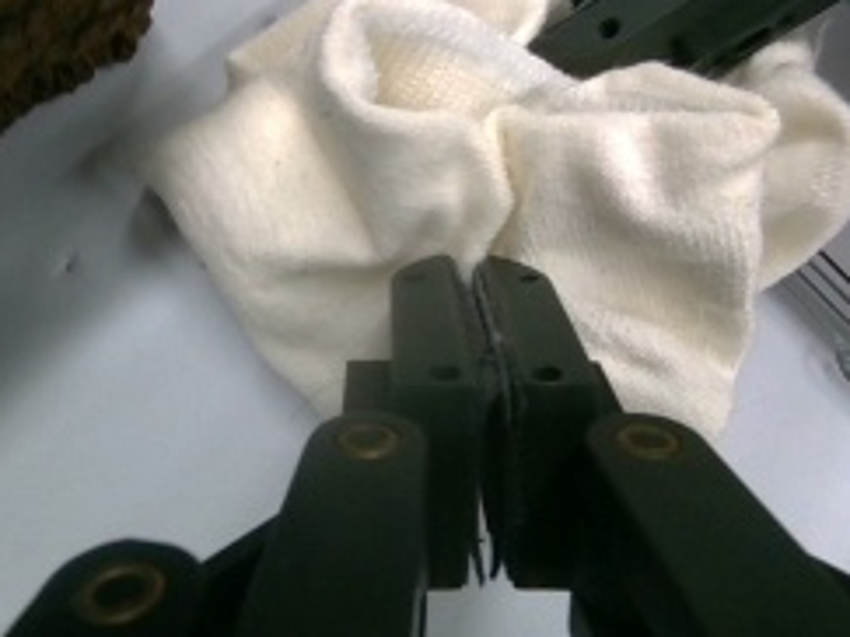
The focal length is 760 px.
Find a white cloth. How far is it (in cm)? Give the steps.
Pixel: (400, 141)
Edges: (231, 73), (750, 317)
Size in pixels = sqrt((750 - 231)^2 + (317 - 73)^2) = 573 px
Actual size: about 7.1 cm
Distance from the camera = focal length * actual size / size in pixels = 760 * 7.1 / 573 = 9.4 cm
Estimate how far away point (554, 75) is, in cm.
9.1
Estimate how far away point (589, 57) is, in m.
0.093
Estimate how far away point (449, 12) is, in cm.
8.8
